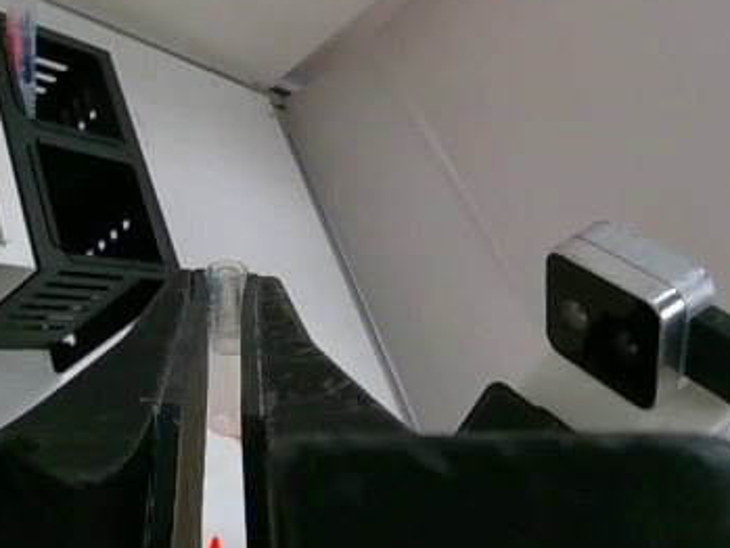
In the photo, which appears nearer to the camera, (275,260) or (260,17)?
(275,260)

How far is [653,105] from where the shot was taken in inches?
33.54

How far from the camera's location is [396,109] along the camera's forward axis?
3.386 feet

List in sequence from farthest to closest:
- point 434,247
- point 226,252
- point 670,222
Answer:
point 434,247 → point 670,222 → point 226,252

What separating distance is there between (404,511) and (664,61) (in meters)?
0.90

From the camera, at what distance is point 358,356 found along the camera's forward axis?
34.61 inches

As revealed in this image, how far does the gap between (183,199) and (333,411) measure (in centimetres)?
71.0

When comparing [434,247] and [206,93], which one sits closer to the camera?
[206,93]

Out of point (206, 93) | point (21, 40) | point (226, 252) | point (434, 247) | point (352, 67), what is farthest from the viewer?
point (352, 67)

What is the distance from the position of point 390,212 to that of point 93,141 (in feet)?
1.86

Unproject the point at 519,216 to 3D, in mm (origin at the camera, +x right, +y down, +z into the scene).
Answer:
(168, -65, 927)

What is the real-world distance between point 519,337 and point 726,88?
1.051ft

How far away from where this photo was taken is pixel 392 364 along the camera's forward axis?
0.94 m

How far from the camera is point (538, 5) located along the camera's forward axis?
928 millimetres

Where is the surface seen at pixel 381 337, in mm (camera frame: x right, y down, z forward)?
(17, 74, 985)

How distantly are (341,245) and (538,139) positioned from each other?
273 millimetres

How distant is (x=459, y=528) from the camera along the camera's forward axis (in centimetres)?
3.3

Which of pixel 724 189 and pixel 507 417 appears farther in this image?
pixel 724 189

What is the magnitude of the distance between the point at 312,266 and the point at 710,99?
0.43 m

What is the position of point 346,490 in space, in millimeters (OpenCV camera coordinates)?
(-1, 9, 34)

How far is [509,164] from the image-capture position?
938mm

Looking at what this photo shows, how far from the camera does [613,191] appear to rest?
872 millimetres

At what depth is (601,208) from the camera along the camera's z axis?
2.878 feet
